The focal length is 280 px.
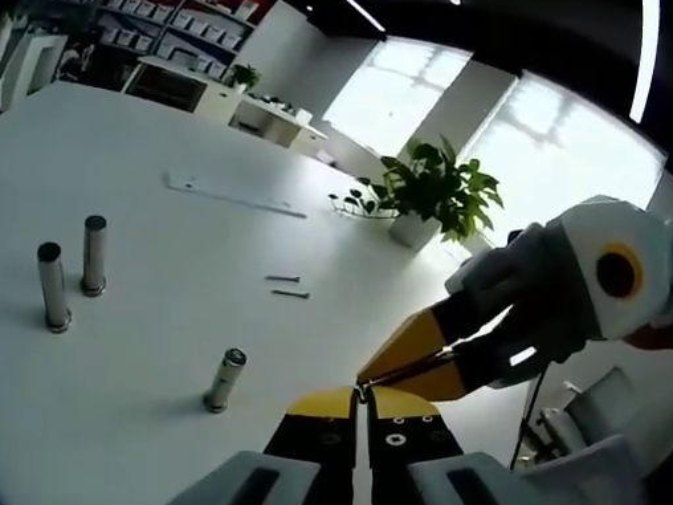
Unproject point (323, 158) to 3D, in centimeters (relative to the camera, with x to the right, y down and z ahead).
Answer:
(-17.9, -126.6, 362.9)

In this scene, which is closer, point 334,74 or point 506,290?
point 506,290

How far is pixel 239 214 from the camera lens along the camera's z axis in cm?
42.8

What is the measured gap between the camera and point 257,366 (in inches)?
8.77

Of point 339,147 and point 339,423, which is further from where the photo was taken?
point 339,147

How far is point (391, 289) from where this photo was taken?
518 millimetres

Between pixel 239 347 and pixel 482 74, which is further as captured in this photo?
pixel 482 74

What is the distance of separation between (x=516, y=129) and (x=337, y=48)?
373.3cm

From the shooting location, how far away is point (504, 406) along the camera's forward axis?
373 millimetres

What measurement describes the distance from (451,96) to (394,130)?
84.3cm

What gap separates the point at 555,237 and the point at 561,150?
2.659 meters

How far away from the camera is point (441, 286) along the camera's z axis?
73.8 cm

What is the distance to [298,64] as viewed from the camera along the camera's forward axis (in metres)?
4.599

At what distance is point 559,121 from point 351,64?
3.287 m

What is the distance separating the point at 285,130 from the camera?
127.59 inches

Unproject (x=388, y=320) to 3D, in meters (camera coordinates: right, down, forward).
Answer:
(0.080, 0.104, 0.419)

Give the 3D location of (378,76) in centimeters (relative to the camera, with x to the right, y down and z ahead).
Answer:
(55.8, -256.7, 346.2)

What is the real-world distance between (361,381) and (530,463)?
1994 millimetres

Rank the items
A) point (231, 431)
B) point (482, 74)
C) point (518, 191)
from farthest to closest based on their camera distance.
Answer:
point (482, 74), point (518, 191), point (231, 431)

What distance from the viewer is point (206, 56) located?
141.12 inches

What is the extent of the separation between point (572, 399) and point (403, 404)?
2162 millimetres

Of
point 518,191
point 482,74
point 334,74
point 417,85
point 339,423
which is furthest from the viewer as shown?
point 334,74

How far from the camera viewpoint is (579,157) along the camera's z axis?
1.647 meters
